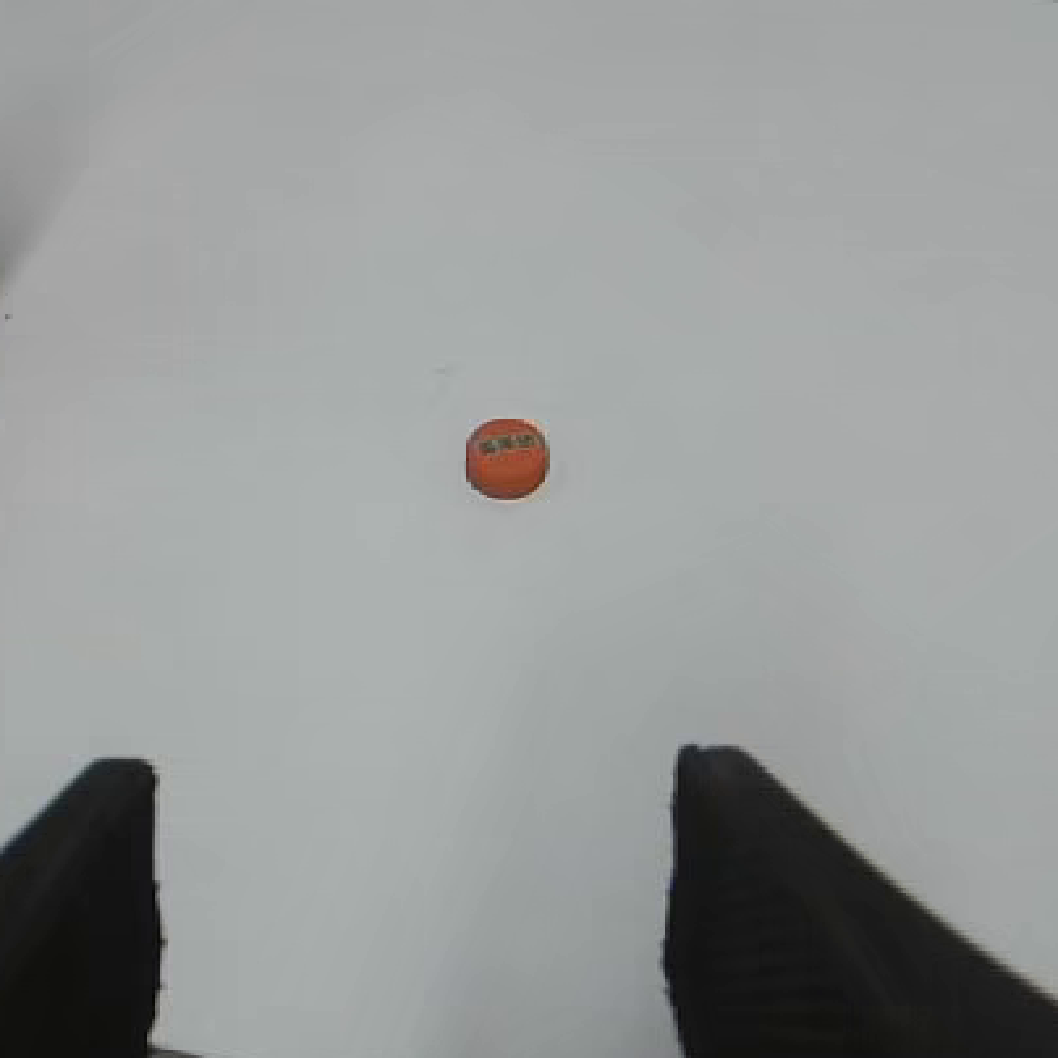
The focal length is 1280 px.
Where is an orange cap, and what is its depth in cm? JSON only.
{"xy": [509, 459], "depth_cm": 43.9}
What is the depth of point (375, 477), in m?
0.451
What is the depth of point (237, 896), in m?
0.359
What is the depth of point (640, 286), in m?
0.509
